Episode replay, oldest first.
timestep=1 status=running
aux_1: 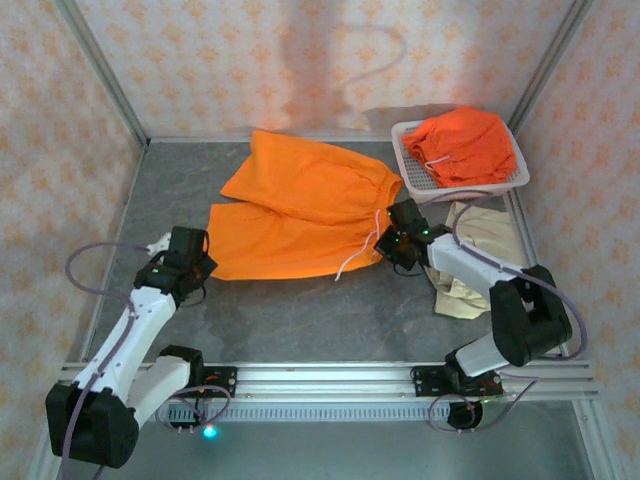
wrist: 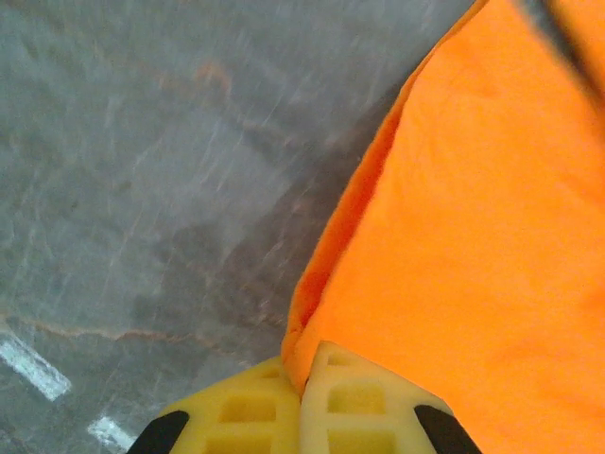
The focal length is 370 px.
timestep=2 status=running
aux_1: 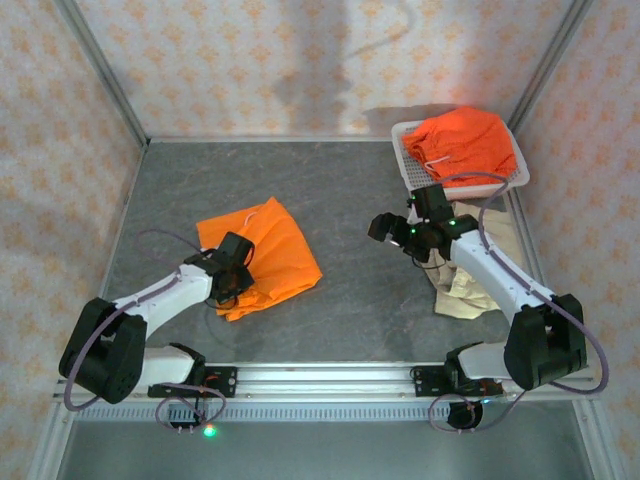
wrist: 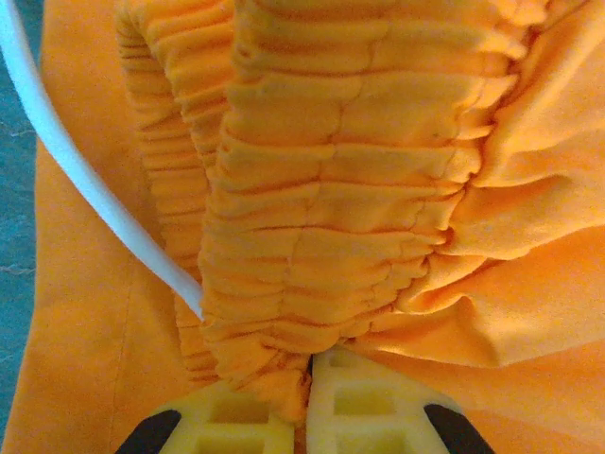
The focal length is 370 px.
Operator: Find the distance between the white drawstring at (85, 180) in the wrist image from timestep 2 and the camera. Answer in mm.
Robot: About 81 millimetres
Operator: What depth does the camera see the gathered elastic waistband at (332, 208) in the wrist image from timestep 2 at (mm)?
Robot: About 67 millimetres
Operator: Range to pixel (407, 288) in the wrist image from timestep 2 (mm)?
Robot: About 78 millimetres
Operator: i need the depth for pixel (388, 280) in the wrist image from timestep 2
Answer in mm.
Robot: About 76 millimetres
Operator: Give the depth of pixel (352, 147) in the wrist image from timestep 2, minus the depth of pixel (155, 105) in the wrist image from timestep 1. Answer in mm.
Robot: -118 millimetres
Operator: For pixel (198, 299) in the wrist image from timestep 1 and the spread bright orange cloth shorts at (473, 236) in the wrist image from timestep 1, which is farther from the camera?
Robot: The spread bright orange cloth shorts at (473, 236) in the wrist image from timestep 1
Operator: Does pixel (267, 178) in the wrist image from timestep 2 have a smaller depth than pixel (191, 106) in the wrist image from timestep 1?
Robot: Yes
